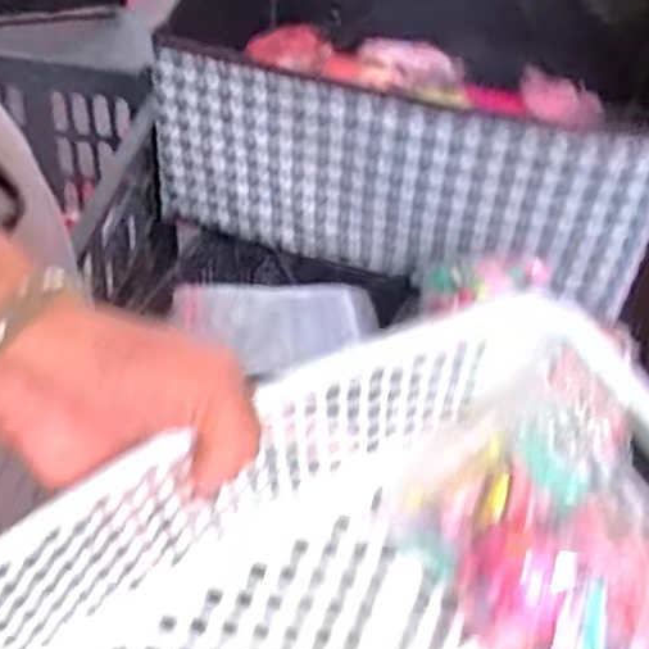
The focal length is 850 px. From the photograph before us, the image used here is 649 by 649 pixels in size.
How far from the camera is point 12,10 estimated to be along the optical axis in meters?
1.473

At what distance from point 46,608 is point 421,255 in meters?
0.433

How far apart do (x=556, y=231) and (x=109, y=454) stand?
427 millimetres

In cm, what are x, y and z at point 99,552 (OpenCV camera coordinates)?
(-8.9, 9.0, 33.6)

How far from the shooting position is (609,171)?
579 mm

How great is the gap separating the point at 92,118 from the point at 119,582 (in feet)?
1.975

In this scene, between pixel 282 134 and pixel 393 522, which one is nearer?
pixel 393 522

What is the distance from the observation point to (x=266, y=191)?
700 mm

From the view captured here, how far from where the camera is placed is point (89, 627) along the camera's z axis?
0.364 metres

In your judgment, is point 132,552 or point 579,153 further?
point 579,153

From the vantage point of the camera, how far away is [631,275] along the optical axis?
2.143ft

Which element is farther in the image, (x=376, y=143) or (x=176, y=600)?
(x=376, y=143)

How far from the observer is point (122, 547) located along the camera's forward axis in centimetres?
34.5

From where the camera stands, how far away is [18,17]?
1468 mm

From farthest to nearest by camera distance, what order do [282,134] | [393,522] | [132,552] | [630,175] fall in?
[282,134] → [630,175] → [393,522] → [132,552]

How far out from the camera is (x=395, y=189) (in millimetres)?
649

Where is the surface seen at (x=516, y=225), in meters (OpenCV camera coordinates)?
(0.142, -0.074, 0.627)

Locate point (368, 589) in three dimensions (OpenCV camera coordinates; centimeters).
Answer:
(2.0, 12.0, 38.6)

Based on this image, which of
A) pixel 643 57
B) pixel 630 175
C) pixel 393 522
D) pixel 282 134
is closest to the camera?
pixel 393 522

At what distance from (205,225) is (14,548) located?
0.489 meters

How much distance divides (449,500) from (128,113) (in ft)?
1.898

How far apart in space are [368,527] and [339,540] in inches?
0.59

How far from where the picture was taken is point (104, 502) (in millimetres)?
315
